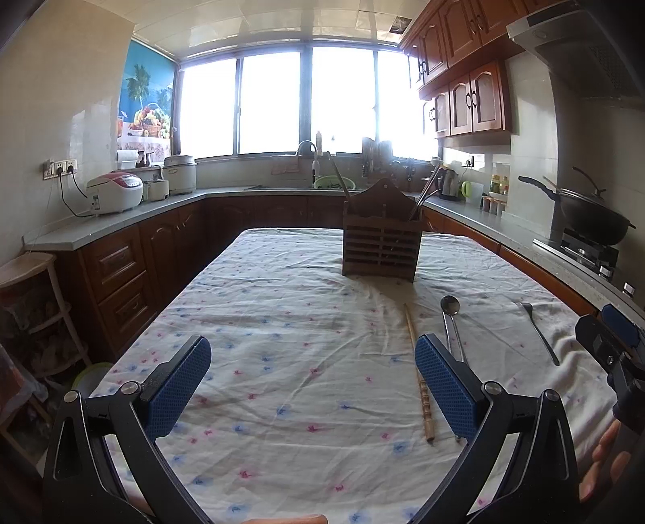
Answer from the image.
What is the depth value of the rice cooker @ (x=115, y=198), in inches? 37.4in.
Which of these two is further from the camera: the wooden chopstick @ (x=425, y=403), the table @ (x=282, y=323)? The table.
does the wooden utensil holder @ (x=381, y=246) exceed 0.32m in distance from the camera Yes.
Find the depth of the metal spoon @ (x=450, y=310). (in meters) 0.345m.
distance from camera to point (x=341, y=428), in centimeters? 18.0cm.
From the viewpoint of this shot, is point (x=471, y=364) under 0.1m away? No.
